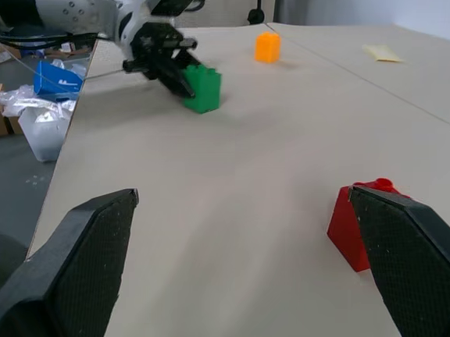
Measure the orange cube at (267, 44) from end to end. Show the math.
True span ≈ 4.9 cm
Opposite edges: (266, 61), (269, 32)
Span in the image = √((269 - 266)² + (61 - 32)²) = 29 px
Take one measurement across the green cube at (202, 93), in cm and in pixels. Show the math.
True span ≈ 4.9 cm
Opposite edges: (202, 65), (202, 113)
Span in the image = 113 - 65 = 48 px
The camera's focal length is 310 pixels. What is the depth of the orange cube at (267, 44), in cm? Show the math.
Distance = focal length · true span / span in the image = 310 · 4.9 / 29 = 52.4 cm
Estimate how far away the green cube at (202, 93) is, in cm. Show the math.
Distance = focal length · true span / span in the image = 310 · 4.9 / 48 = 31.6 cm
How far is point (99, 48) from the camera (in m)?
0.55
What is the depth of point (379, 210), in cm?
8.6
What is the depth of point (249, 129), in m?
0.32
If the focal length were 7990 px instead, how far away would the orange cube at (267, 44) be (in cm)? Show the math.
Distance = focal length · true span / span in the image = 7990 · 4.9 / 29 = 1350.0 cm
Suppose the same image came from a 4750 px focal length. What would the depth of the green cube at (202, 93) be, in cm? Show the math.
Distance = focal length · true span / span in the image = 4750 · 4.9 / 48 = 484.9 cm
